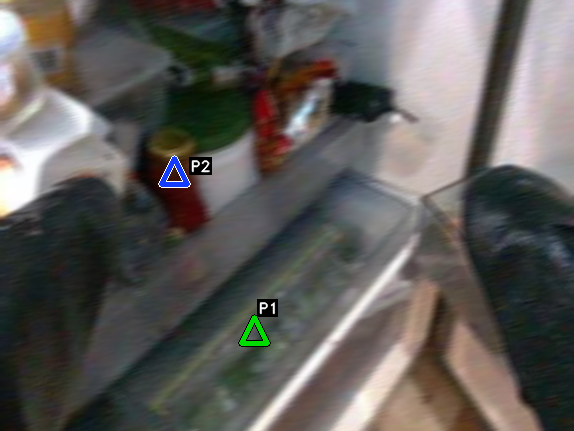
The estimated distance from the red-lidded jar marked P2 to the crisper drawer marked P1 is 19.2 centimetres.
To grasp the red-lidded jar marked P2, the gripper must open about 4.1 centimetres.
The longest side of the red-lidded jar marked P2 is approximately 9.1 centimetres.
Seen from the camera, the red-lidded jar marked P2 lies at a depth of 47.2 centimetres.
